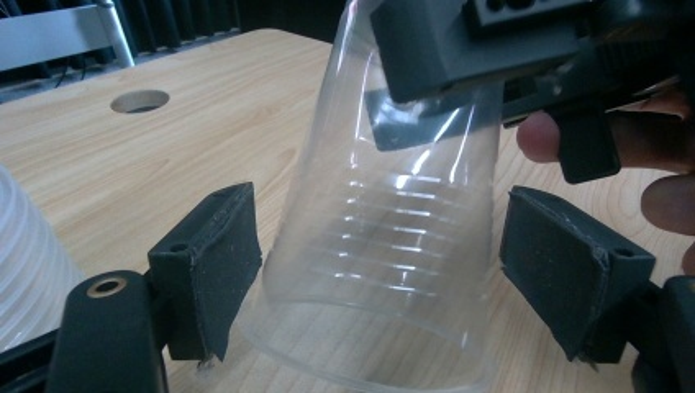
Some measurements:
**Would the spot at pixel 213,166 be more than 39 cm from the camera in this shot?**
no

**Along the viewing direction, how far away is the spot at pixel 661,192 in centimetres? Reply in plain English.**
The depth of the spot at pixel 661,192 is 11 cm.

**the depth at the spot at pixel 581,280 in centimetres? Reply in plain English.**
The estimated depth of the spot at pixel 581,280 from the camera is 7 cm.

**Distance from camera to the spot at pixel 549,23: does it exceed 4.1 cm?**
yes

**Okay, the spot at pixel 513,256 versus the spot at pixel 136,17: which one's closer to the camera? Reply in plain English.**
For the spot at pixel 513,256 versus the spot at pixel 136,17, closer to the camera is the spot at pixel 513,256.

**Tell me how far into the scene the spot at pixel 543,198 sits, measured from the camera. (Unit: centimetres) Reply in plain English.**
From where the picture was taken, the spot at pixel 543,198 is about 9 cm away.

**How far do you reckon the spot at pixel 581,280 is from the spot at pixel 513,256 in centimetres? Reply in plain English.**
The actual distance between the spot at pixel 581,280 and the spot at pixel 513,256 is close to 2 cm.

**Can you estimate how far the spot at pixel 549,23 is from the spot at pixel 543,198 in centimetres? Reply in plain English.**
Measured point to point, the spot at pixel 543,198 and the spot at pixel 549,23 are 4 cm apart.

